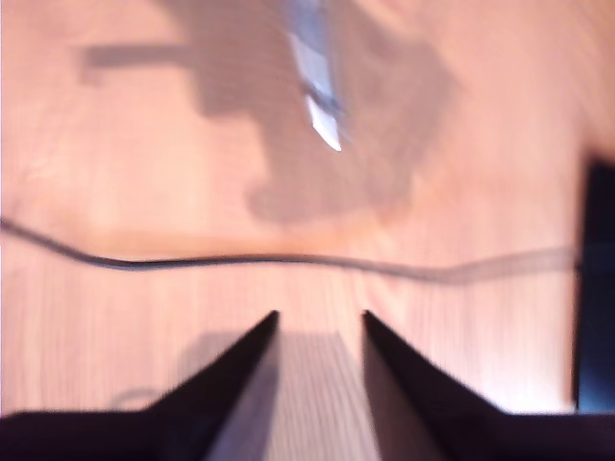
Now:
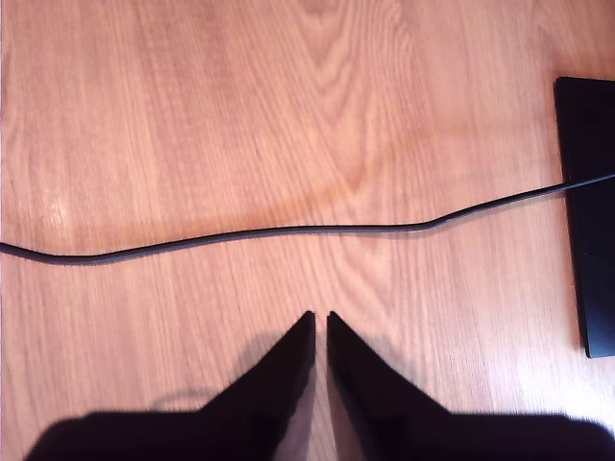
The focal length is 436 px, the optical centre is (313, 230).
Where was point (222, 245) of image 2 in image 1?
[250, 266]
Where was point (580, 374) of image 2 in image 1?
hidden
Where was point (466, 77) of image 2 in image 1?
[505, 137]
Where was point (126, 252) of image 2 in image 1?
[161, 263]
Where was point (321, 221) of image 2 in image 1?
[347, 254]
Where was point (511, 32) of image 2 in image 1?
[553, 100]
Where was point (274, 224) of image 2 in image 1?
[303, 252]
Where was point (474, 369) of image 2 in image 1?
hidden
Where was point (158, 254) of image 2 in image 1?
[188, 266]
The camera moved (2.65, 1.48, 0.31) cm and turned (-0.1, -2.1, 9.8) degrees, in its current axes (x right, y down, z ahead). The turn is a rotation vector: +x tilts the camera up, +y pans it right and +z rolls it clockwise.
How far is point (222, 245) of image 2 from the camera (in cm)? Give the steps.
Match in image 1: (250, 266)
Lens distortion: small
Corrected for the turn = (250, 266) rotated by (0.1, 2.1, -9.8) degrees = (273, 274)
Disparity in x = 273 - 222 = 51 px
Pixels from centre = 273 - 313 = -40 px
Depth = (focal length * move right - pixels from centre * move ahead) / disparity = (436 * 2.65 - (-40) * 0.31) / 51 = (1155.4 - (-12.4)) / 51 = 1167.8 / 51 = 22.9 cm
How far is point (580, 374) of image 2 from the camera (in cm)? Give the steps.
Match in image 1: hidden, so can't triangulate
Depth: about 27.8 cm
